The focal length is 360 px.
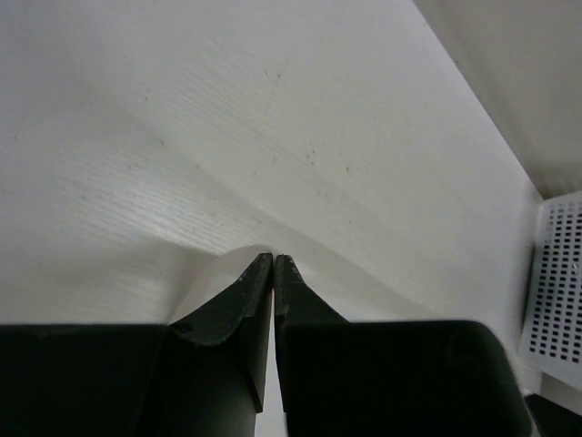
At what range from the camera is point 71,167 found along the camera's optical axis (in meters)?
0.166

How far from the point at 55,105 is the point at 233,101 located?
0.319ft

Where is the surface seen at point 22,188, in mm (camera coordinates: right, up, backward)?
(-116, 15, -155)

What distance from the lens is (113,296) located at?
7.05 inches

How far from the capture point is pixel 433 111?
375mm

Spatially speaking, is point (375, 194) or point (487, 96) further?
point (487, 96)

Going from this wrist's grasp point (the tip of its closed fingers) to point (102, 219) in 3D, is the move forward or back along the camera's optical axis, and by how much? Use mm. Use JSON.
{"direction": "forward", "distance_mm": 26}

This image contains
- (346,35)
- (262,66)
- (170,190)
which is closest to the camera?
(170,190)

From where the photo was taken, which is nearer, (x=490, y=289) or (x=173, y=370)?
(x=173, y=370)

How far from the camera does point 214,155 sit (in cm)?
21.3

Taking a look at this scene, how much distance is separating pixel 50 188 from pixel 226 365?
0.152m

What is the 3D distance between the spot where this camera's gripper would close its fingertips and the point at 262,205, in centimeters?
9.2

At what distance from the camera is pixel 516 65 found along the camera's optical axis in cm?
41.5

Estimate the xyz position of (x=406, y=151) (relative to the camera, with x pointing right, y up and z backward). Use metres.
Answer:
(0.118, 0.070, -0.343)

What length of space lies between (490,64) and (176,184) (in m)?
0.421

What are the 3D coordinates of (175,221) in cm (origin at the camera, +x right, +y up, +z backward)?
(-6.1, 0.1, -19.9)

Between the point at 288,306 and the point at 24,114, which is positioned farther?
the point at 24,114

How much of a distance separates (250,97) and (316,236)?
0.110 m

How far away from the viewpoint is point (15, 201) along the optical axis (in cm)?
15.3

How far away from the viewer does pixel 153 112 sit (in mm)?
190

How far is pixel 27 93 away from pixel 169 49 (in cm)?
7.5

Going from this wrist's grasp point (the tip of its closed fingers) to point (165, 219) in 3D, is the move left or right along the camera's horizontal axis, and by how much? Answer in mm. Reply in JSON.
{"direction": "left", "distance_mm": 61}

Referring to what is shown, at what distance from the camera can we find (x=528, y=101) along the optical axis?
18.23 inches

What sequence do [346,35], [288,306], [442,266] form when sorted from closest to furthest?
[288,306] → [346,35] → [442,266]

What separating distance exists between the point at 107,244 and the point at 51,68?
85 mm

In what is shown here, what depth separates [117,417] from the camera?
2.9 cm

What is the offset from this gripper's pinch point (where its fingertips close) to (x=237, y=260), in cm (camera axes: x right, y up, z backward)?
(-2.5, -0.7, -7.6)
